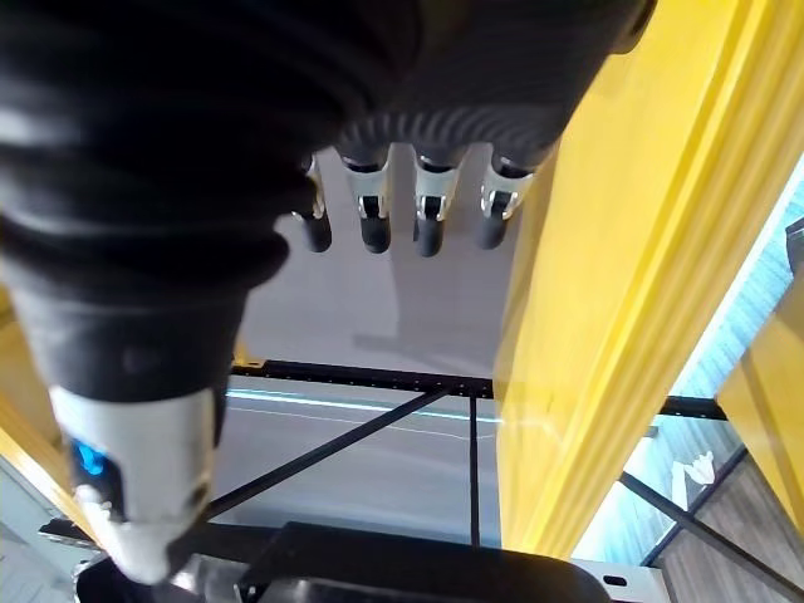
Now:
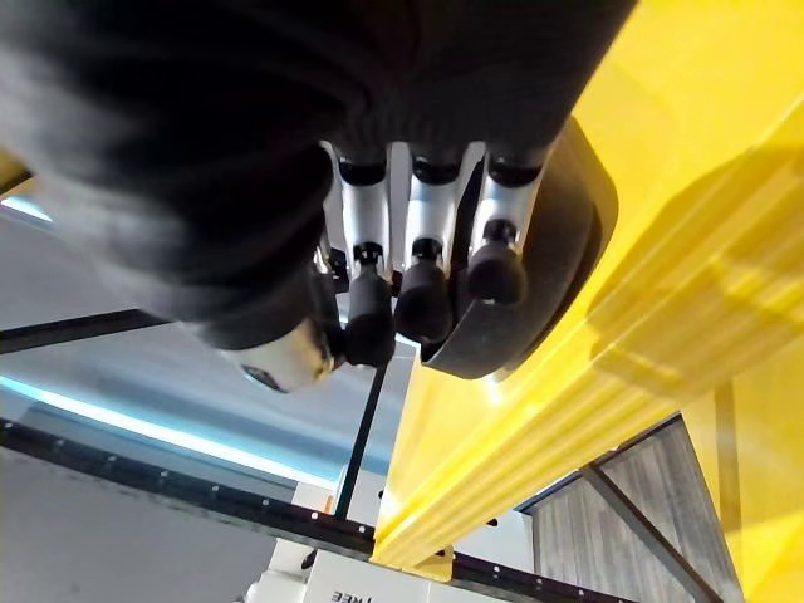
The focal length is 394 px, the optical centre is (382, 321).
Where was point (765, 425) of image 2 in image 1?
[802, 440]
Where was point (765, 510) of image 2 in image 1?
out of view
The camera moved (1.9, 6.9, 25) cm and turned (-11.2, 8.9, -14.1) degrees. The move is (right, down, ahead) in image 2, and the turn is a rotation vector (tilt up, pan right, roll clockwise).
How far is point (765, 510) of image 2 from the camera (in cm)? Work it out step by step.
Match in image 1: out of view, so can't triangulate
Depth ≈ 48.0 cm
